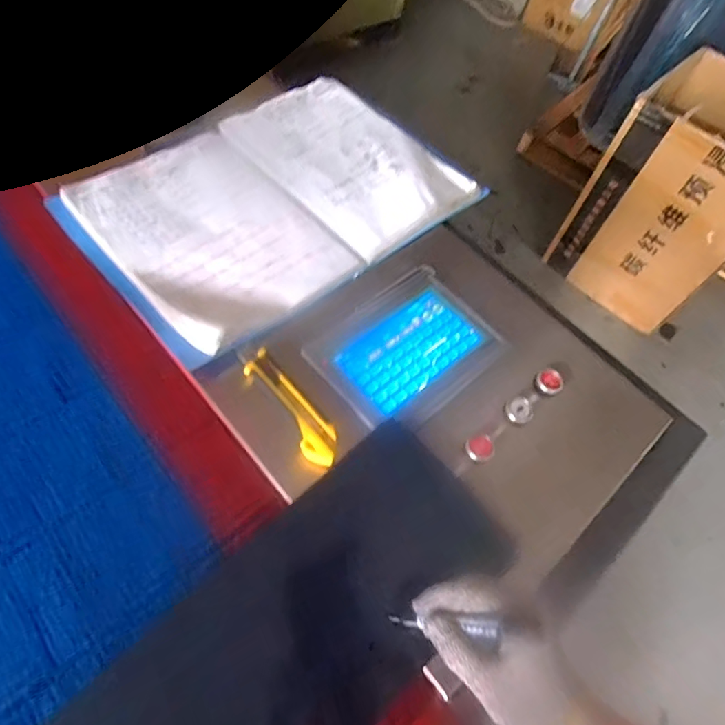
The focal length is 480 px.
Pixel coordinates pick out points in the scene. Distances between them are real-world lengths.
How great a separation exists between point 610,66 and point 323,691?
2.14m

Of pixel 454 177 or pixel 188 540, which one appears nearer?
pixel 188 540

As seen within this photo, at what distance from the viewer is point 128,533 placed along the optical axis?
41.6 centimetres

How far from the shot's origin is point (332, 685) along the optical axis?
14.90 inches

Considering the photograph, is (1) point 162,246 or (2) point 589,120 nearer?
(1) point 162,246

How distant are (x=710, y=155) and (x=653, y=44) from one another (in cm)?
76.7

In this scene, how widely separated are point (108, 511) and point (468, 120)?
2658mm

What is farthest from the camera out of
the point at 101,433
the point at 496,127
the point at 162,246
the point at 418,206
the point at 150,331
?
the point at 496,127

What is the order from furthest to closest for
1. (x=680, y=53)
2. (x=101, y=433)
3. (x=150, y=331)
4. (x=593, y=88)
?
1. (x=593, y=88)
2. (x=680, y=53)
3. (x=150, y=331)
4. (x=101, y=433)

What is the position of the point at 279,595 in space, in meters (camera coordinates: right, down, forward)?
(-0.069, 0.193, 0.405)

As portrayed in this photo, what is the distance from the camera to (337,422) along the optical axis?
1.568ft

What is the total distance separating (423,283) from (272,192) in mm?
233

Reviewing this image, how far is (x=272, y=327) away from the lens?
0.52 metres

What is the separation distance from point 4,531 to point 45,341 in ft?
0.64

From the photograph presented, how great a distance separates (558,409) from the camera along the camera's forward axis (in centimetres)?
51.8

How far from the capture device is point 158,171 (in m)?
0.64

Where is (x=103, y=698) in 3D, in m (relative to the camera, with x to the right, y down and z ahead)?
(-0.191, 0.247, 0.362)

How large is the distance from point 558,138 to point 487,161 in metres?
0.67

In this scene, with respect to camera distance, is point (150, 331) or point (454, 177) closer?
point (150, 331)

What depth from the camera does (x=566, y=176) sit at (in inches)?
76.51

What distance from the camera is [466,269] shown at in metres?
0.61

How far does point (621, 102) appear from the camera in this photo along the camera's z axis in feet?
5.92

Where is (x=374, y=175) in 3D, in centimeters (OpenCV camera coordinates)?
(1.7, -26.2, 67.3)
